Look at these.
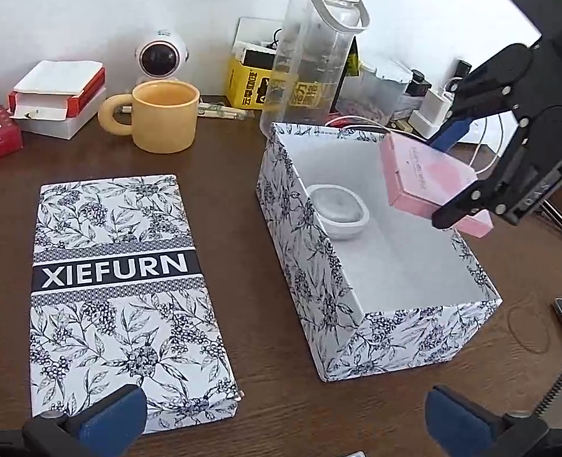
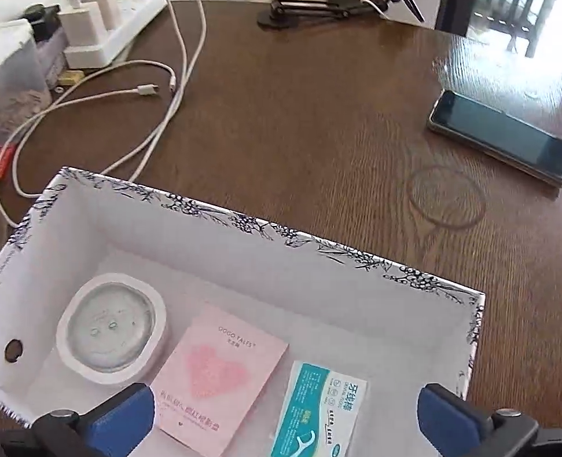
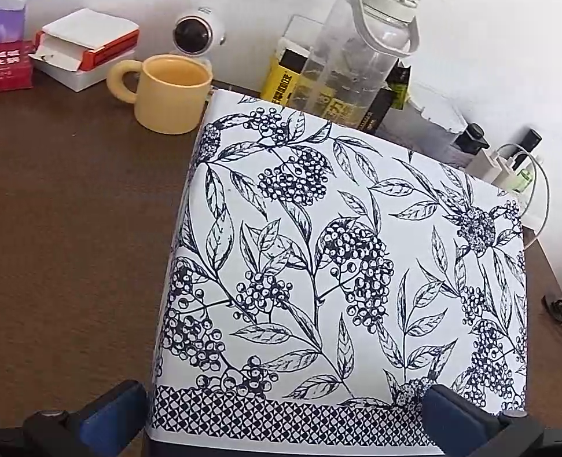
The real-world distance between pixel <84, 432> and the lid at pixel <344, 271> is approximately 4 inches.
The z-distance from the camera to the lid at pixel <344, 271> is 6 inches.
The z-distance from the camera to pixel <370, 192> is 6 inches.
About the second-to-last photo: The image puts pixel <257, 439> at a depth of 10 inches.
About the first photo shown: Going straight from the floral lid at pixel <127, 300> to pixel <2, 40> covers 21 inches.
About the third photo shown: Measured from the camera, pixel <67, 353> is 12 inches away.
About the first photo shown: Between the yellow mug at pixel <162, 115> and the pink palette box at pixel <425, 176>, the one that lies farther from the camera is the yellow mug.
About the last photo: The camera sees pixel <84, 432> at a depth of 3 inches.
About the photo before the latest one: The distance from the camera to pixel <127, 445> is 4 inches.
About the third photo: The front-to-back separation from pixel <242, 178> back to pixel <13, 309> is 7 inches.
